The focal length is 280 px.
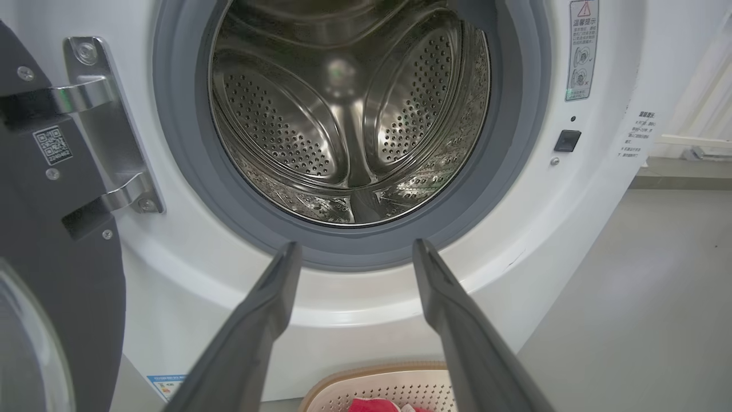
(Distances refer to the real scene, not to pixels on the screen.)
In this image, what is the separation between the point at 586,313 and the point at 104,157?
957 millimetres

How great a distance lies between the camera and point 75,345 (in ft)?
0.67

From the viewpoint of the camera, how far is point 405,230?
36.5 centimetres

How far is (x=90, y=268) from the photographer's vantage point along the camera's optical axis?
21.4cm

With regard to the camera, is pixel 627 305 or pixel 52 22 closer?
pixel 52 22

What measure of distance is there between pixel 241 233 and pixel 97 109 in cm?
16.3

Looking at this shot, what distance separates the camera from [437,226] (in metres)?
0.35

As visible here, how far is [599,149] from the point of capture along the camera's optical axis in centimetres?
28.9

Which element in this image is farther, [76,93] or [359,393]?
[359,393]

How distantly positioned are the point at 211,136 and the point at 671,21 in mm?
417

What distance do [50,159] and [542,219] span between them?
0.46 meters

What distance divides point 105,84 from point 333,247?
0.859ft

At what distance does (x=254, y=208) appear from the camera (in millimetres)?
310

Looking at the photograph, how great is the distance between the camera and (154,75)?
0.22 metres

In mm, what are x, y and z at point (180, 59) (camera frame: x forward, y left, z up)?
(220, 144, 108)

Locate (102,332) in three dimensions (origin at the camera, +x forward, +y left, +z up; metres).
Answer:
(0.230, 0.222, -0.116)

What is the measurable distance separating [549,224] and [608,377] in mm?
489

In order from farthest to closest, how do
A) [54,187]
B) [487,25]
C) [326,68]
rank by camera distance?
[326,68]
[487,25]
[54,187]

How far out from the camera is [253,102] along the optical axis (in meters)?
0.54

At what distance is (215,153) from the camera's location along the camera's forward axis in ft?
0.89

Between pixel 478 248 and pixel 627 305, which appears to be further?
pixel 627 305

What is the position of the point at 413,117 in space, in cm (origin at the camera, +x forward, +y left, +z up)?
(57.2, -10.2, 16.2)

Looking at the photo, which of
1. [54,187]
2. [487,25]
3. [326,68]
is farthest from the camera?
[326,68]
